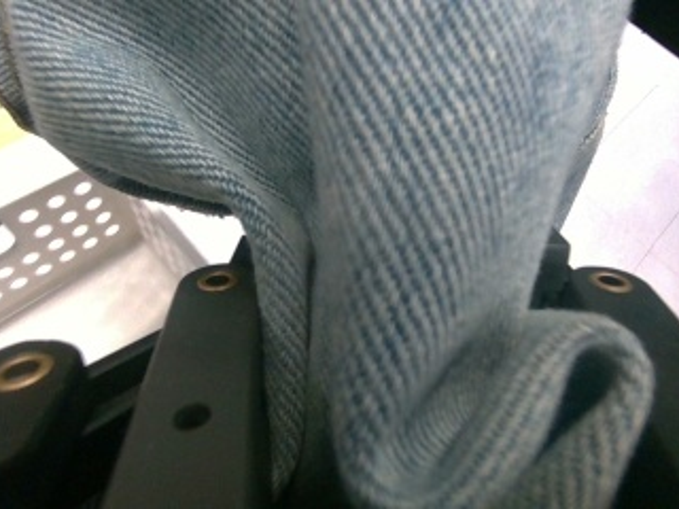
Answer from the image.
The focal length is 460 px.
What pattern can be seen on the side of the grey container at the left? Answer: rows of round holes
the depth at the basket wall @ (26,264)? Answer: 28.8 cm
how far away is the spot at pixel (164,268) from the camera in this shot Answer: 32.0 cm
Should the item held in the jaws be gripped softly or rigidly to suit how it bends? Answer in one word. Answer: Softly
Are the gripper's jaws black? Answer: yes, they are
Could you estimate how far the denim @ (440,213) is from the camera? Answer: 5.6 cm
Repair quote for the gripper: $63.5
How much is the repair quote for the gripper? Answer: The repair quote for the gripper is $63.5.
